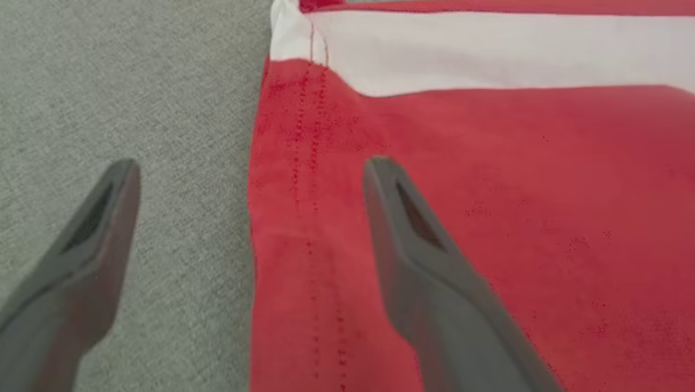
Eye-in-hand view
Prompt: Any idea how far point (100, 144) is from point (129, 21)?
(A) 7.3 centimeters
(B) 14.7 centimeters
(C) 29.3 centimeters
Response: A

Prompt: Any idea how far point (179, 190) is from point (196, 28)?
(A) 12.2 centimeters
(B) 17.3 centimeters
(C) 24.5 centimeters
(D) 8.6 centimeters
Response: D

Prompt: Any idea how far point (196, 284) is from point (56, 158)?
(A) 7.1 centimeters
(B) 15.3 centimeters
Response: A

Prompt: what is distance of point (179, 190) to the camera
(A) 17.9 centimeters
(B) 33.8 centimeters
Response: A

Prompt: Tell me the distance from the camera to point (129, 21).
(A) 22.8 centimeters
(B) 46.0 centimeters
(C) 32.4 centimeters
Response: A

Prompt: does point (196, 284) exceed 10 centimeters in distance from the camera
(A) Yes
(B) No
Response: A

Prompt: From the camera's point of view, which is nearer: point (196, 28) or point (56, 158)?
(A) point (196, 28)
(B) point (56, 158)
Response: B

